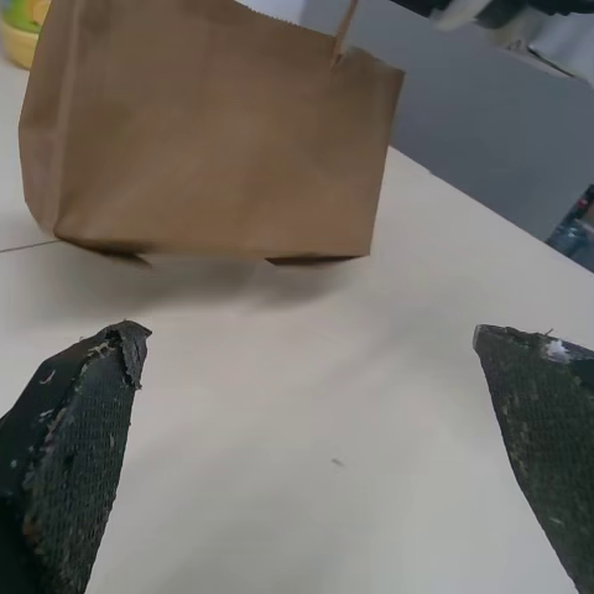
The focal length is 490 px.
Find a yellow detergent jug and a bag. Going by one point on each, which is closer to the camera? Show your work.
Yellow detergent jug: at (16, 40), depth ≈ 50.2 cm
Bag: at (189, 126), depth ≈ 24.7 cm
Depths: 24.7 < 50.2
Answer: bag
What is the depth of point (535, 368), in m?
0.081
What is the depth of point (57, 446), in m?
0.064
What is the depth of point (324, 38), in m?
0.263
